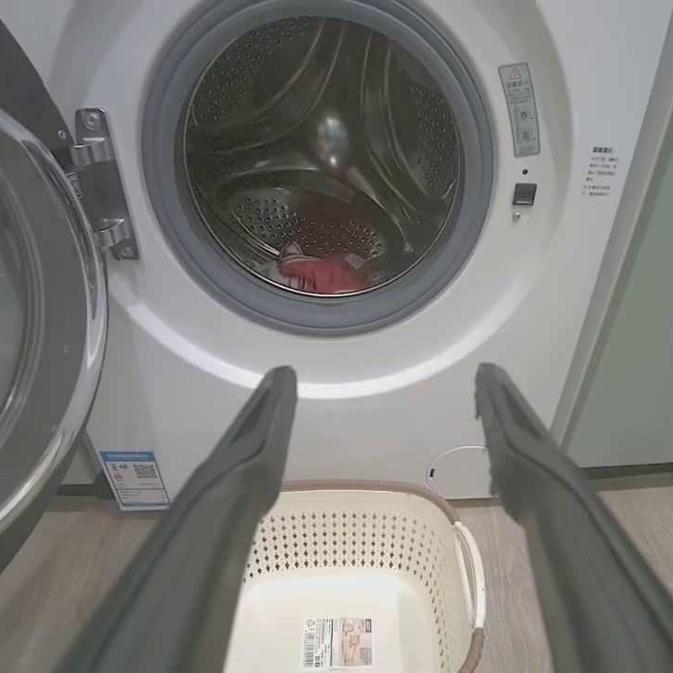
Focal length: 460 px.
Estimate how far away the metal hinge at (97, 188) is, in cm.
41.2
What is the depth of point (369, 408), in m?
0.574
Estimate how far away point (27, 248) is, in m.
0.311
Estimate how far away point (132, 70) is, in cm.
37.3
